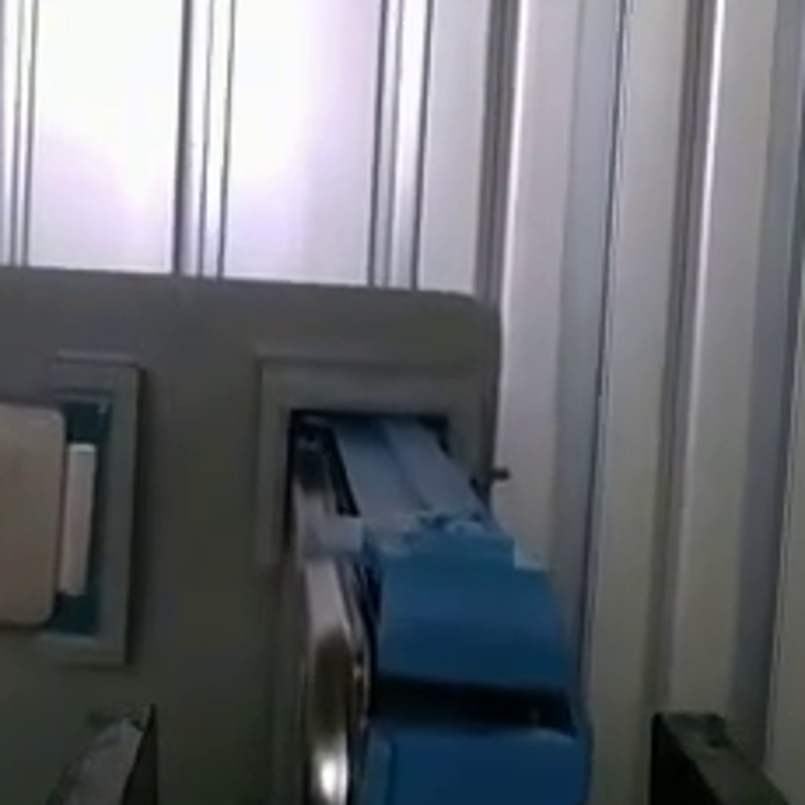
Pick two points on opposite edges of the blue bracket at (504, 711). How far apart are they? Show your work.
Physical size ~ 2.0 cm
Opposite edges: (370, 720), (579, 707)
Apparent size = sqrt((579 - 370)**2 + (720 - 707)**2) = 209 px
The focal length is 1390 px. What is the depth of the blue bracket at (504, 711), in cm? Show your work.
Distance = focal length * physical size / apparent size = 1390 * 2.0 / 209 = 13.3 cm
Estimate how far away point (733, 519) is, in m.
0.284
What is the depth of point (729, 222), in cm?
28.0
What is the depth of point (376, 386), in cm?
26.3
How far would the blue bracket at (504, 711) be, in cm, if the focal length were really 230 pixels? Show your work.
Distance = focal length * physical size / apparent size = 230 * 2.0 / 209 = 2.2 cm
